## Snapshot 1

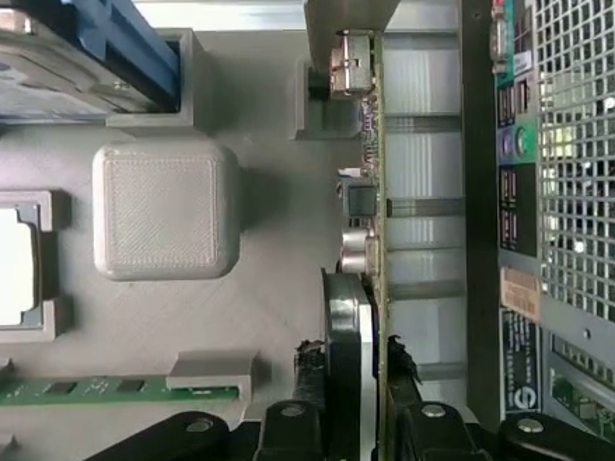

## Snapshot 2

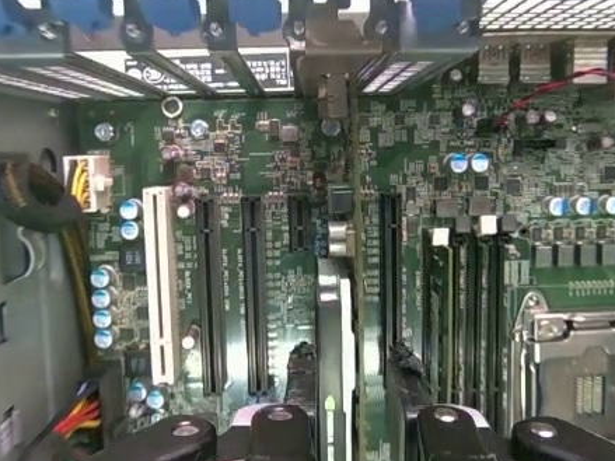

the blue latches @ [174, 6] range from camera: 12.2 cm
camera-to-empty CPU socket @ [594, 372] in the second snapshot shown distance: 25.9 cm
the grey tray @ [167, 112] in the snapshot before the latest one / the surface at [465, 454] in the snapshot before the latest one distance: 16.8 cm
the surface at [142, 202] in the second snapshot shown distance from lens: 24.8 cm
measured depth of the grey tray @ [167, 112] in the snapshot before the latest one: 21.3 cm
